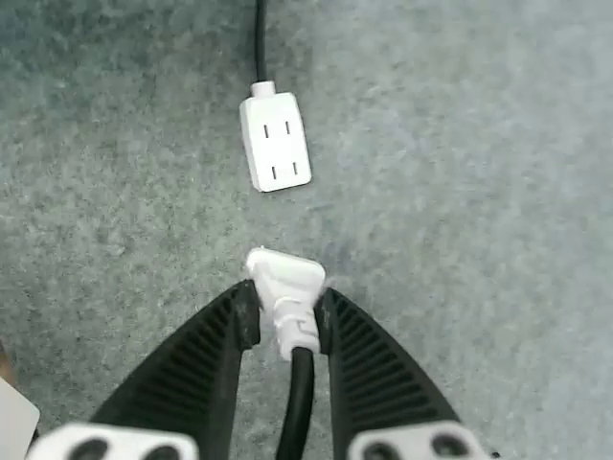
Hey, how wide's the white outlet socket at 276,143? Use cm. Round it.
4 cm
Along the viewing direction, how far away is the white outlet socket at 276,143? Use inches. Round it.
10 in
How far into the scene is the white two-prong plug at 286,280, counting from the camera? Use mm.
134 mm
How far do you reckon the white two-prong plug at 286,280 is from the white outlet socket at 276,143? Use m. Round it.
0.13 m
